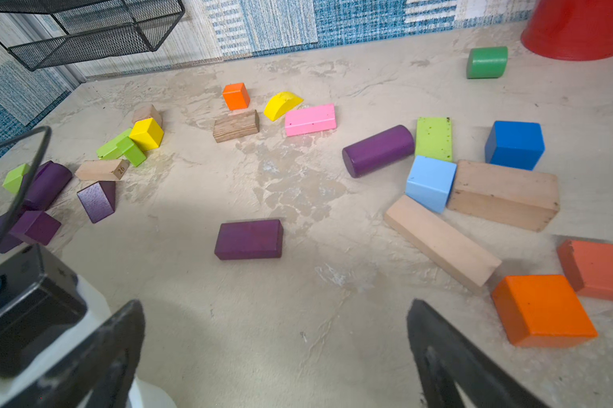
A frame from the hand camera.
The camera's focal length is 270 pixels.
Scanning the camera image from right to left, does the brick near column 544, row 317 show up earlier than the gripper?
Options: yes | no
Answer: yes
Suppose the photo is turned upside down. Does the purple bar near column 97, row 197 end up nearer the bottom than the brick near column 544, row 317?
Options: yes | no
Answer: yes
Which is horizontally closer to the image's left edge, the purple bar or the brick near column 544, row 317?
Options: the purple bar | the brick
Answer: the purple bar
Which half of the photo should I crop off to keep the purple bar, left or right?
Options: left | right
Answer: right
